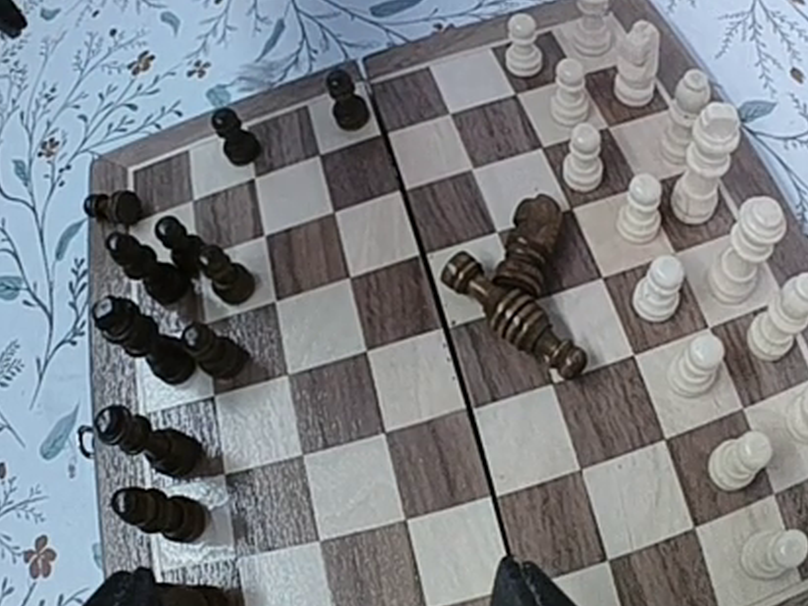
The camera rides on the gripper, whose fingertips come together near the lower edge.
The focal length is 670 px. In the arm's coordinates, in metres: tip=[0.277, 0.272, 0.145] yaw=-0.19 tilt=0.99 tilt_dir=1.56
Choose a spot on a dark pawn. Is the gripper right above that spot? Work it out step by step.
Dark pawn: at (242, 146)
Spot straight below the gripper: (419, 602)
Error right in the image ≈ -0.060 m
Error up in the image ≈ 0.186 m
Image right, in the arm's axes = (cos(yaw), sin(yaw)) = (cos(-0.19), sin(-0.19)) = (0.982, -0.189)
Image up, in the arm's axes = (-sin(yaw), cos(yaw)) = (0.189, 0.982)
Move = error right * image right + error up * image up = -0.060 * (0.982, -0.189) + 0.186 * (0.189, 0.982) = (-0.024, 0.194) m
Goal = tip + move = (0.277, 0.272) + (-0.024, 0.194) = (0.253, 0.466) m
Length of the move = sqrt((-0.024)^2 + 0.194^2) = 0.195 m
Lined up (within 0.02 m)? 0.195 >= 0.02, so no
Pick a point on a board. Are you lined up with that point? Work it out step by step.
Board: at (391, 450)
Spot straight below the gripper: (419, 602)
Error right in the image ≈ -0.007 m
Error up in the image ≈ 0.051 m
Image right, in the arm's axes = (cos(yaw), sin(yaw)) = (cos(-0.19), sin(-0.19)) = (0.982, -0.189)
Image up, in the arm's axes = (-sin(yaw), cos(yaw)) = (0.189, 0.982)
Move = error right * image right + error up * image up = -0.007 * (0.982, -0.189) + 0.051 * (0.189, 0.982) = (0.003, 0.051) m
Goal = tip + move = (0.277, 0.272) + (0.003, 0.051) = (0.280, 0.323) m
Length of the move = sqrt(0.003^2 + 0.051^2) = 0.051 m
Lined up (within 0.02 m)? 0.051 >= 0.02, so no
